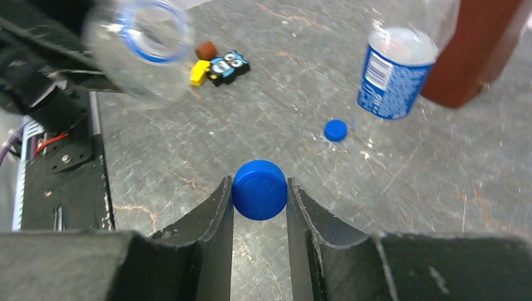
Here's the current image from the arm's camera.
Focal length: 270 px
versus the owl sticker at column 229, row 66, the labelled bottle at column 409, row 37 in camera depth: closer
To place the blue label at column 392, row 81 at the owl sticker at column 229, row 66, the robot would have to move it horizontally to the left in the image.
From the camera's view, relative to the blue cap at column 259, row 183, the labelled bottle at column 409, row 37 is on the right.
Considering only the image's vertical axis, the way the labelled bottle at column 409, row 37 lies from the blue cap at column 259, row 183 is up.
